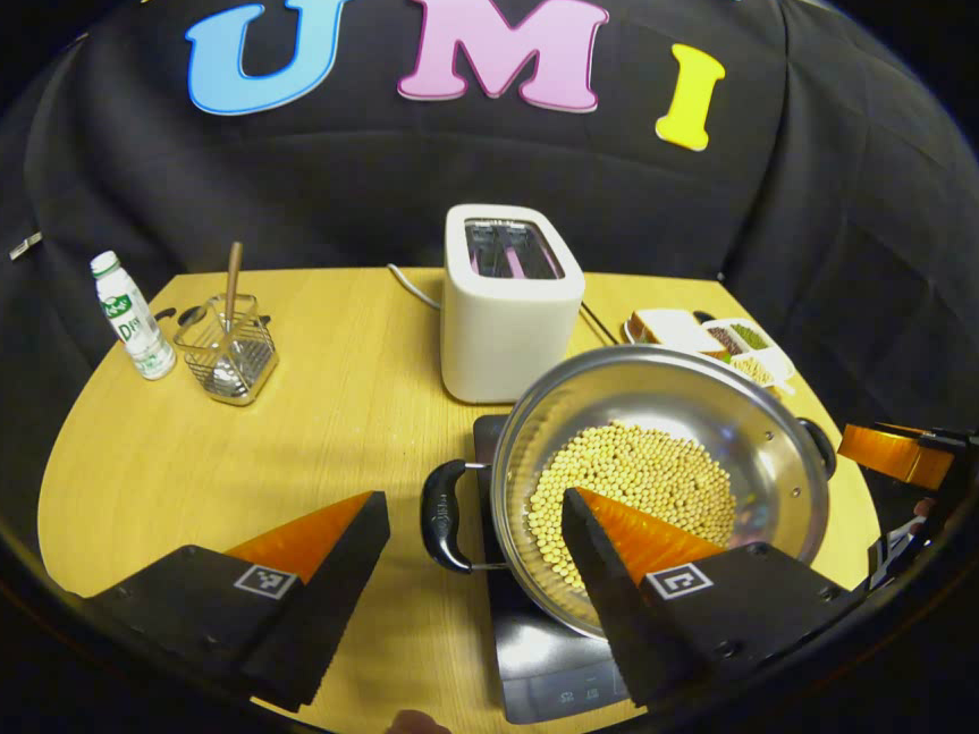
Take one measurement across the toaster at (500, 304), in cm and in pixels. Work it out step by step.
Actual size ≈ 11.5 cm
Edge pixels: (442, 301), (579, 308)
Size in pixels = sqrt((579 - 442)^2 + (308 - 301)^2) = 137 px
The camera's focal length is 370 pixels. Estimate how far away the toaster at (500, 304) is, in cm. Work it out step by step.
Distance = focal length * actual size / size in pixels = 370 * 11.5 / 137 = 31.1 cm
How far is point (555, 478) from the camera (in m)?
0.252
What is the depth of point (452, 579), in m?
0.213
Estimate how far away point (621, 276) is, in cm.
65.0
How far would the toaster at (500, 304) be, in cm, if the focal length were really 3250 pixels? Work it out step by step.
Distance = focal length * actual size / size in pixels = 3250 * 11.5 / 137 = 272.8 cm
